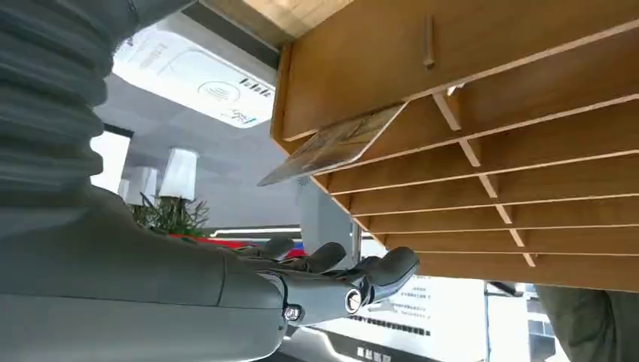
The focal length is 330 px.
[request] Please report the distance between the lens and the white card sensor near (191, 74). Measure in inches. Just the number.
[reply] 8.2
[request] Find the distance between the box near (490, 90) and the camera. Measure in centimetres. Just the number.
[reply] 13.8
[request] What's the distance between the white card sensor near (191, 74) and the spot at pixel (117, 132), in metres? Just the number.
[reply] 2.720
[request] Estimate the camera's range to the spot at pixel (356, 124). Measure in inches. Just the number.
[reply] 5.9
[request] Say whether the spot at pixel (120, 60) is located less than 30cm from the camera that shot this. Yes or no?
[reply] Yes
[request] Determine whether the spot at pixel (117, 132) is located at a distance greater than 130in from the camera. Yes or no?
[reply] No
